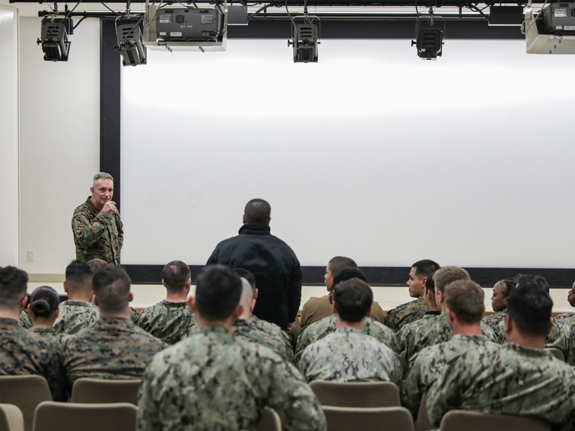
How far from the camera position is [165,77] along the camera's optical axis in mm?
9681

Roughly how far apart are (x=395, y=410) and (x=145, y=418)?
837mm

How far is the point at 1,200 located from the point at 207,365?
6.88 meters

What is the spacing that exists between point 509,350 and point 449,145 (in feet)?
23.4

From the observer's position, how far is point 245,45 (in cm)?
967

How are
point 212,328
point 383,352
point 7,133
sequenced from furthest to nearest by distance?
point 7,133
point 383,352
point 212,328

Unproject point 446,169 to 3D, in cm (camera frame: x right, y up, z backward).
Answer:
(187, 54, -978)

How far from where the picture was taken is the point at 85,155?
972 cm

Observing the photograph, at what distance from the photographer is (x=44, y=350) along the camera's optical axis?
3.39 m

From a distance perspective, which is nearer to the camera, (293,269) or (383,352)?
(383,352)

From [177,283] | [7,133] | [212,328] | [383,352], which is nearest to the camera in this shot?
[212,328]

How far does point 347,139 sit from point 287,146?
28.0 inches

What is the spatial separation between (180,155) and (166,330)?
5.43 metres

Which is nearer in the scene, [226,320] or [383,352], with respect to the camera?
[226,320]

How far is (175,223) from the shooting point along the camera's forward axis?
9.77 metres

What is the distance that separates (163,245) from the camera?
9.76 m

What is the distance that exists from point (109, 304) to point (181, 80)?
666cm

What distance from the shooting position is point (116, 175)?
963 centimetres

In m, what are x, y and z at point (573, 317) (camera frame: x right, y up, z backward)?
(1.71, -0.61, -5.00)

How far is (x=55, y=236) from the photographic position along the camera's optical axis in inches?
383

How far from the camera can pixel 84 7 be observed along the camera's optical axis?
30.1 ft

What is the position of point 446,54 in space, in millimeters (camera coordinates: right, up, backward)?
(1848, 1881, -9727)
